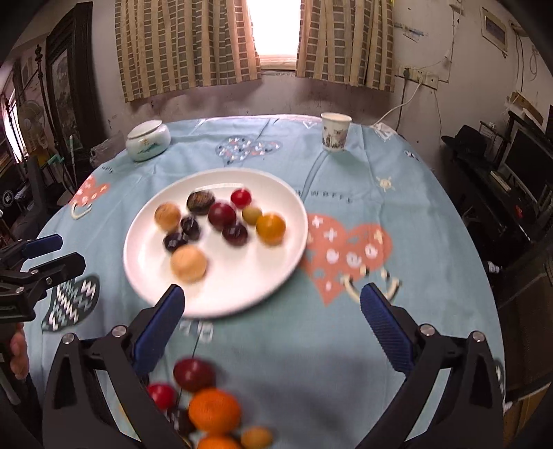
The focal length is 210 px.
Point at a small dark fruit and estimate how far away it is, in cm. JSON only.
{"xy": [189, 223], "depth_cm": 26.7}
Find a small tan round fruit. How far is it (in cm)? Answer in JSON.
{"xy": [189, 262], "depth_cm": 22.3}
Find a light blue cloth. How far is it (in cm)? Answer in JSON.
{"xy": [308, 371], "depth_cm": 16.9}
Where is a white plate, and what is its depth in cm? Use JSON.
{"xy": [241, 276], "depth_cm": 24.3}
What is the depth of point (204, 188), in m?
0.35
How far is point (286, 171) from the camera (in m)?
0.41
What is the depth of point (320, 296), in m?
0.23
